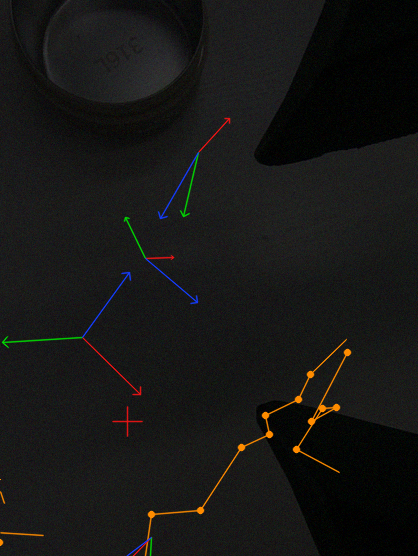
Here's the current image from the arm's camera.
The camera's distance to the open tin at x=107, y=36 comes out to 0.283 metres.
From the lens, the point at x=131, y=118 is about 0.252 metres away.
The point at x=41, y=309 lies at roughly 0.279 metres from the camera.
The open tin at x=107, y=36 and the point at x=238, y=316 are 0.212 metres apart.
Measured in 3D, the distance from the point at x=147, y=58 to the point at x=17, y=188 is 0.125 metres.
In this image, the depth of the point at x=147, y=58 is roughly 0.286 metres.
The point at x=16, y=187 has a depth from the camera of 0.279 metres.
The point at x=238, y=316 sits 0.293 metres from the camera.
